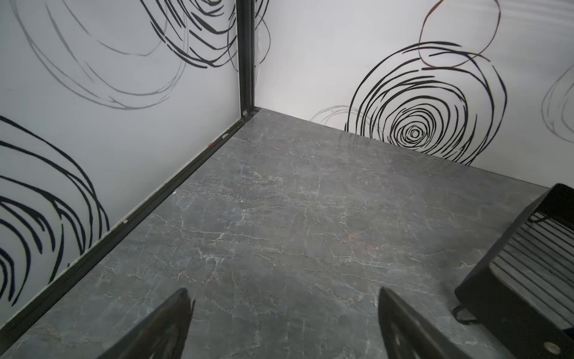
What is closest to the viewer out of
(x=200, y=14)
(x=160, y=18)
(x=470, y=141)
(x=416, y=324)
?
(x=416, y=324)

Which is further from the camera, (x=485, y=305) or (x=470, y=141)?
(x=470, y=141)

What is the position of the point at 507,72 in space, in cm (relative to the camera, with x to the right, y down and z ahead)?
(42.6, -19.5, 38.3)

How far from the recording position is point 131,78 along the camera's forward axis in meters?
0.261

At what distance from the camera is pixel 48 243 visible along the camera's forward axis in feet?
0.738

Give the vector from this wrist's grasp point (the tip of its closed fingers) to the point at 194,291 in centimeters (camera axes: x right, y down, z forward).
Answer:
(-9.4, 5.5, 11.1)

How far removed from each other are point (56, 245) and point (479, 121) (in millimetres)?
746

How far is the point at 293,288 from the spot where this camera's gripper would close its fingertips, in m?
0.139

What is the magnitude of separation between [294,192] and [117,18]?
0.971 ft

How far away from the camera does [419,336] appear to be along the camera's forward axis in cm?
6.7

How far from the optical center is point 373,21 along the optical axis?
0.401 meters

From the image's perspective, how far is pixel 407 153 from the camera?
448mm

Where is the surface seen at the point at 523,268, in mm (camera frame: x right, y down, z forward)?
(220, 75, 184)

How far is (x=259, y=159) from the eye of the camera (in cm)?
37.2

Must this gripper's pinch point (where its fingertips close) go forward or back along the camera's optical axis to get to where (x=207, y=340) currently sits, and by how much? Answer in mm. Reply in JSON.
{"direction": "forward", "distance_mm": 83}

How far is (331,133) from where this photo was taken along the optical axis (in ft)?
1.554

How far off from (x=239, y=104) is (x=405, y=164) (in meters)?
0.426

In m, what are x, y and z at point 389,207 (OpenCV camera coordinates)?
(0.170, 0.040, 0.324)

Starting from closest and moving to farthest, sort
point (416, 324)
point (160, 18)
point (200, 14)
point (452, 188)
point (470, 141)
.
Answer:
1. point (416, 324)
2. point (160, 18)
3. point (200, 14)
4. point (452, 188)
5. point (470, 141)

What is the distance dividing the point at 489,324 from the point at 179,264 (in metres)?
0.317

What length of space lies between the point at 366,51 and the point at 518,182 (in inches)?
16.14

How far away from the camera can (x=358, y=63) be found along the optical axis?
0.450 m

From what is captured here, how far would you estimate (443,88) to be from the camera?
429mm

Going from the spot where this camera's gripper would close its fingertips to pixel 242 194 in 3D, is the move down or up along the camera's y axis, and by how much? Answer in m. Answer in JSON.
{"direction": "up", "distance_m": 0.031}

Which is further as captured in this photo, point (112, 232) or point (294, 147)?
point (294, 147)

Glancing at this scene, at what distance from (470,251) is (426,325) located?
0.301 metres

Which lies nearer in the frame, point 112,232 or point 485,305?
point 485,305
